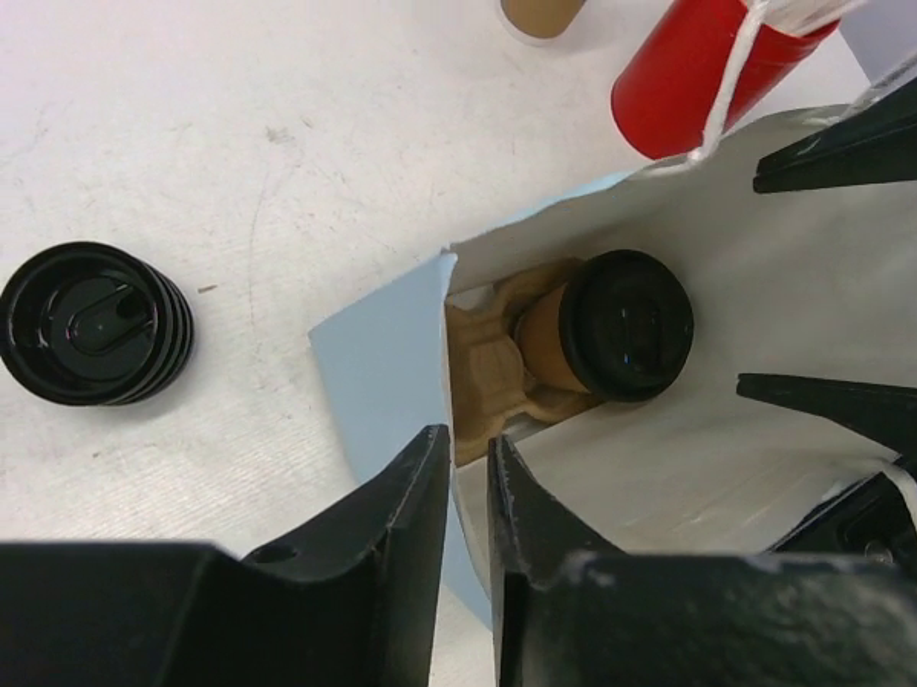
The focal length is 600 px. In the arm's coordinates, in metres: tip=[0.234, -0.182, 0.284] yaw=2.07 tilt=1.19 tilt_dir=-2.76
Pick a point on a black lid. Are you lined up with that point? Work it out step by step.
Black lid: at (628, 314)
Going straight down, the gripper lands at: (362, 508)
Error right in the image ≈ 0.129 m
Error up in the image ≈ 0.105 m
Image right, in the arm's axes = (cos(yaw), sin(yaw)) = (cos(2.07), sin(2.07)) = (-0.479, 0.878)
Image up, in the arm's axes = (-sin(yaw), cos(yaw)) = (-0.878, -0.479)
Move = error right × image right + error up × image up = 0.129 × (-0.479, 0.878) + 0.105 × (-0.878, -0.479) = (-0.154, 0.063) m
New position = tip + move = (0.234, -0.182) + (-0.154, 0.063) = (0.080, -0.119) m
Distance to move = √((-0.154)² + 0.063²) = 0.166 m
Lined up (within 0.02 m)? 0.166 ≥ 0.02, so no
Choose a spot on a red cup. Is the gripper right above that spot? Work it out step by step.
Red cup: at (665, 92)
Going straight down, the gripper lands at: (362, 508)
Error right in the image ≈ 0.207 m
Error up in the image ≈ 0.327 m
Image right, in the arm's axes = (cos(yaw), sin(yaw)) = (cos(2.07), sin(2.07)) = (-0.479, 0.878)
Image up, in the arm's axes = (-sin(yaw), cos(yaw)) = (-0.878, -0.479)
Move = error right × image right + error up × image up = 0.207 × (-0.479, 0.878) + 0.327 × (-0.878, -0.479) = (-0.386, 0.025) m
New position = tip + move = (0.234, -0.182) + (-0.386, 0.025) = (-0.152, -0.157) m
Distance to move = √((-0.386)² + 0.025²) = 0.387 m
Lined up (within 0.02 m)? 0.387 ≥ 0.02, so no
